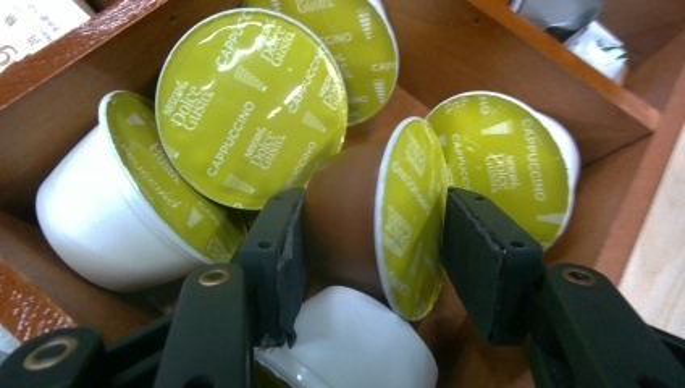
Prompt: is point column 173, row 168 more distant from the lens than point column 661, row 78
True or false?
Response: false

Prompt: In this picture, how far from the camera is the brown pod near column 380, row 215? A rough figure will do. Reply in plain English.
Response: Looks like 0.07 m.

Prompt: What is the direct line distance between point column 199, row 112 and the brown pod near column 380, row 215? A rough figure will do. Reply in plain English.
Response: About 0.05 m.

